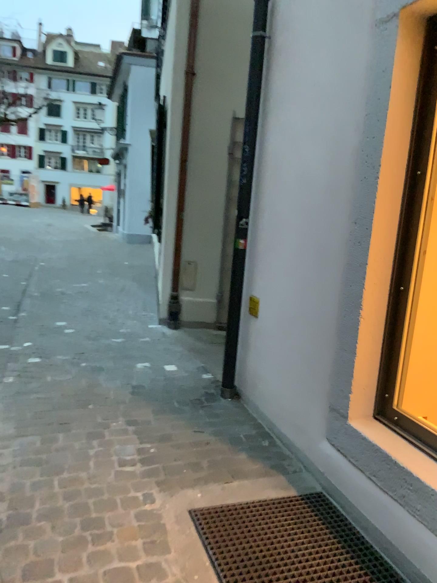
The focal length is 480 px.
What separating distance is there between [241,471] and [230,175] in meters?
3.18

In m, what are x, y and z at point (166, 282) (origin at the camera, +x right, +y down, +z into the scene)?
(-0.53, -0.03, 4.93)

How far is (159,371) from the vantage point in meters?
3.69

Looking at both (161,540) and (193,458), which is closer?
(161,540)

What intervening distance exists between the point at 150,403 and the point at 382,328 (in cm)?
162

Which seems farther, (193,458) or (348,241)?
(193,458)

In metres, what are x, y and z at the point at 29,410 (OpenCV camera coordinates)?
(-1.14, 0.75, 2.91)

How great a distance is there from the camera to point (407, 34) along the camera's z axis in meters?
1.93

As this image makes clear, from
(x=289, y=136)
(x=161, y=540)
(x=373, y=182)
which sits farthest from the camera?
(x=289, y=136)

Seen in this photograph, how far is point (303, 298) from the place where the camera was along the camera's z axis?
255 centimetres

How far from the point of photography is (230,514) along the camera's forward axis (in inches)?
79.7

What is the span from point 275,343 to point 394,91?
4.85ft

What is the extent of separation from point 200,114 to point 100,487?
12.0 feet

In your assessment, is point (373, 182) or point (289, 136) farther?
point (289, 136)

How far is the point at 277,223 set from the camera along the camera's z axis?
2869mm

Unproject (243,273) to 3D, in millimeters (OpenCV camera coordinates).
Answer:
(171, -78, 3172)

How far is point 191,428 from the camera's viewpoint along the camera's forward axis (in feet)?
9.21

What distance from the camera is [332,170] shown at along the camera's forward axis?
2316 millimetres

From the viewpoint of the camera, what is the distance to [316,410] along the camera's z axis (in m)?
2.38

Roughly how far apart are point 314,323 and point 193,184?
276cm

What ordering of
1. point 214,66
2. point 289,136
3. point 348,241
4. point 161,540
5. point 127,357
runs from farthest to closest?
point 214,66 > point 127,357 > point 289,136 > point 348,241 > point 161,540

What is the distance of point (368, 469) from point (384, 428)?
0.61ft

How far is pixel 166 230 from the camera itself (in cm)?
484
